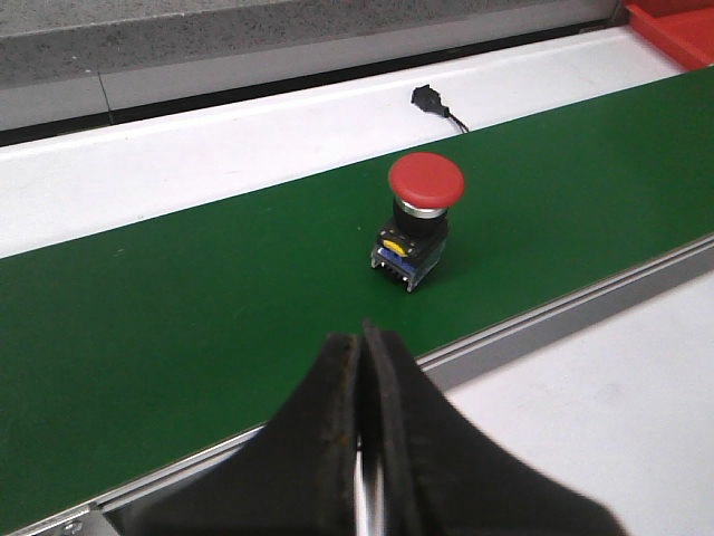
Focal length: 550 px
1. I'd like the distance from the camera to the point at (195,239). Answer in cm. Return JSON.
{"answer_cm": 32.7}
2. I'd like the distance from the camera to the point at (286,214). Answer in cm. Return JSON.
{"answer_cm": 34.5}
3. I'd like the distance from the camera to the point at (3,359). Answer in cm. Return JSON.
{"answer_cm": 27.1}
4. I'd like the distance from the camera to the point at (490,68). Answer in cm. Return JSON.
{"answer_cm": 59.4}
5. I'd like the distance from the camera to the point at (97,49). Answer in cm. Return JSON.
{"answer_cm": 42.4}
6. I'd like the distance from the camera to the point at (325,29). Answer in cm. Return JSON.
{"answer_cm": 49.4}
